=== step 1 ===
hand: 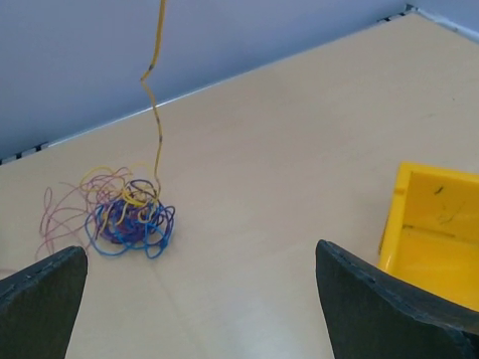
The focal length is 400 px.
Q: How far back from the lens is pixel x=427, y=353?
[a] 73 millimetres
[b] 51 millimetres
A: [a] 73 millimetres
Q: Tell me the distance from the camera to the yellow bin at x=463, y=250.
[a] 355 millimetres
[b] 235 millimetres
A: [a] 355 millimetres
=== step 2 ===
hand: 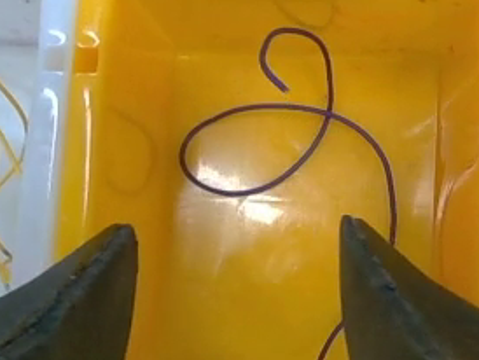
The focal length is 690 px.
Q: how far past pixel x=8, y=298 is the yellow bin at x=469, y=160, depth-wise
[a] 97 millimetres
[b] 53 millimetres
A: [a] 97 millimetres
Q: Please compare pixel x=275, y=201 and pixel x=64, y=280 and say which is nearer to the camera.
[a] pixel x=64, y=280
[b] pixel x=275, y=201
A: [a] pixel x=64, y=280
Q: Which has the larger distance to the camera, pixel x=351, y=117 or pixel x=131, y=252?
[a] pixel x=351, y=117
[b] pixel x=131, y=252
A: [a] pixel x=351, y=117
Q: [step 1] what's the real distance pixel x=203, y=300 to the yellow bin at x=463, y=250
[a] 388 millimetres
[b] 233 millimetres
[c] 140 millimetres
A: [b] 233 millimetres
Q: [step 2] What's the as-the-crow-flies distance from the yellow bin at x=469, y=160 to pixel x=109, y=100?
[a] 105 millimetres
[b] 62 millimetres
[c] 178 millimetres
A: [a] 105 millimetres
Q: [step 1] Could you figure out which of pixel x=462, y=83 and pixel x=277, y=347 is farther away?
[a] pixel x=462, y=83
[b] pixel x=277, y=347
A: [a] pixel x=462, y=83
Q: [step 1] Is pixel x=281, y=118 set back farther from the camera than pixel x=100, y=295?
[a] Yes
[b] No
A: [a] Yes
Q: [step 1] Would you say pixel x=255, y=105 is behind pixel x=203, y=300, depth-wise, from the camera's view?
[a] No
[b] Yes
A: [b] Yes
